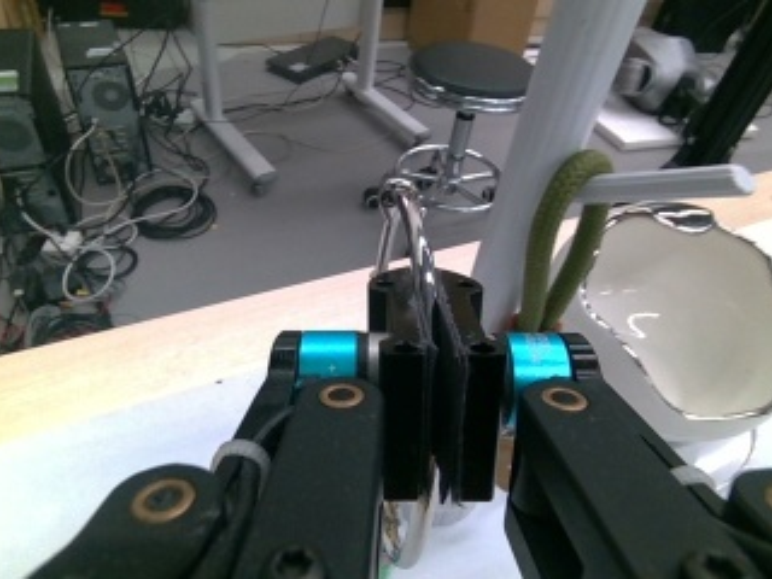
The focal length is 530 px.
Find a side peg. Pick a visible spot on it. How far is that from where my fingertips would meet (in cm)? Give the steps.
Where the fingertips would meet: at (414, 324), depth ≈ 11.4 cm
Side peg: at (664, 182), depth ≈ 12.2 cm
Forward = object depth − fingertip depth = 12.2 − 11.4 = 0.8 cm
Right of the fingertips ≈ 6.0 cm
Down from the fingertips ≈ -3.3 cm
Distance = √(forward² + right² + down²) = √(0.8² + 6.0² + (-3.3)²) = 6.9 cm
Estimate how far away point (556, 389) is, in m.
0.07
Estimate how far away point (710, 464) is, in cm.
29.4
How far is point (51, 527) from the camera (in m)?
0.25
